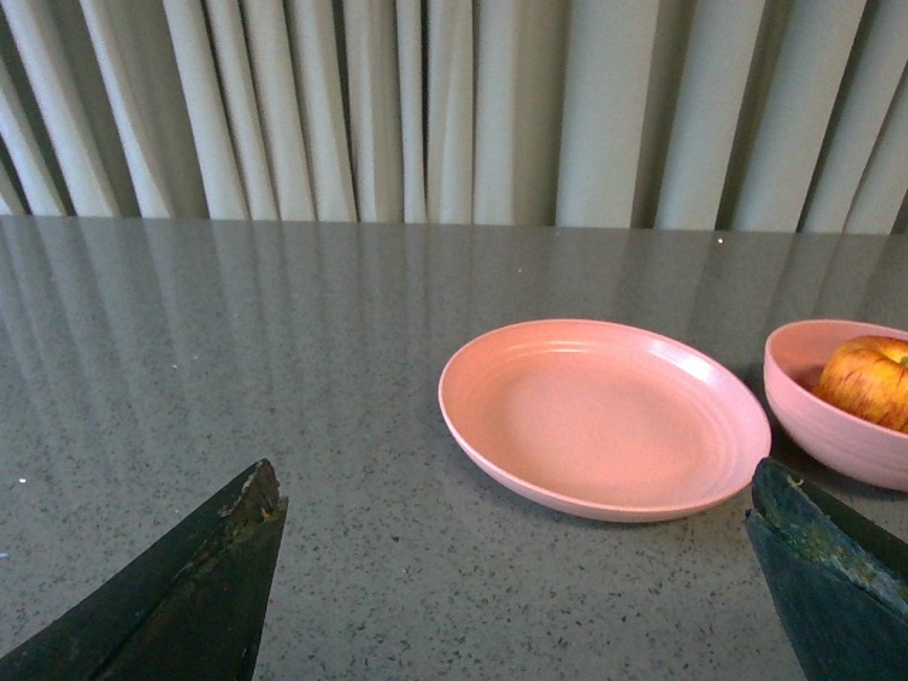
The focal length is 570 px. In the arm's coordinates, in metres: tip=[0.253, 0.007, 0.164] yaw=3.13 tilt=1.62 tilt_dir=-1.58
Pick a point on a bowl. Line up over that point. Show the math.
Bowl: pixel (837, 424)
Where the gripper would land: below the image
Error right in the image: about 0.187 m
Error up in the image: about 0.152 m
Image right, in the arm's axes = (cos(yaw), sin(yaw)) = (cos(3.13), sin(3.13)) = (-1.000, 0.012)
Image up, in the arm's axes = (-sin(yaw), cos(yaw)) = (-0.012, -1.000)
Move = error right * image right + error up * image up = 0.187 * (-1.000, 0.012) + 0.152 * (-0.012, -1.000) = (-0.189, -0.150) m
New position = tip + move = (0.253, 0.007) + (-0.189, -0.150) = (0.064, -0.143) m
Length of the move = sqrt((-0.189)^2 + (-0.150)^2) = 0.241 m
Already lined up (within 0.02 m)? 0.241 >= 0.02, so no
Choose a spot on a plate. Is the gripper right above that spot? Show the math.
Plate: pixel (603, 416)
Where the gripper would land: below the image
Error right in the image: about 0.092 m
Error up in the image: about 0.222 m
Image right, in the arm's axes = (cos(yaw), sin(yaw)) = (cos(3.13), sin(3.13)) = (-1.000, 0.012)
Image up, in the arm's axes = (-sin(yaw), cos(yaw)) = (-0.012, -1.000)
Move = error right * image right + error up * image up = 0.092 * (-1.000, 0.012) + 0.222 * (-0.012, -1.000) = (-0.095, -0.221) m
New position = tip + move = (0.253, 0.007) + (-0.095, -0.221) = (0.158, -0.214) m
Length of the move = sqrt((-0.095)^2 + (-0.221)^2) = 0.241 m
Lined up (within 0.02 m)? 0.241 >= 0.02, so no
